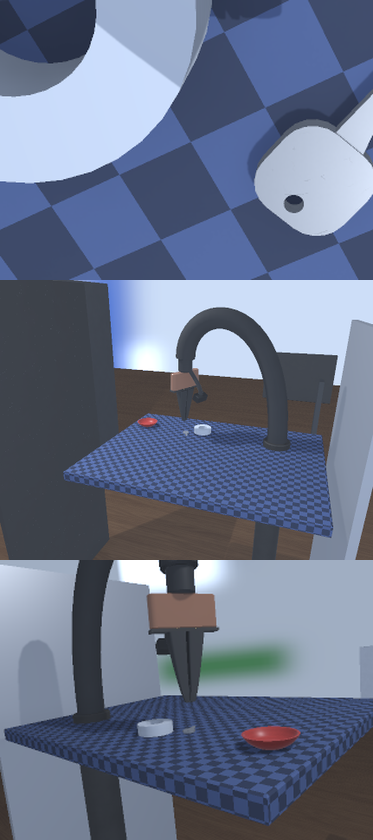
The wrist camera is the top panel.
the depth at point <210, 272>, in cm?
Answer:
16.6 cm, roughly.
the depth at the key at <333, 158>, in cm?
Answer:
It's roughly 14.8 cm from the lens.
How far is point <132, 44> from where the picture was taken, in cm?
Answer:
It's roughly 13.0 cm from the lens.
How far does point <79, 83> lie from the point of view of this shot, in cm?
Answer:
Its depth is about 13.4 cm.
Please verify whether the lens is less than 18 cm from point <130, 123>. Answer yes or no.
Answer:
yes
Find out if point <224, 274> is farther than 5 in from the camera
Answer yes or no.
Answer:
yes
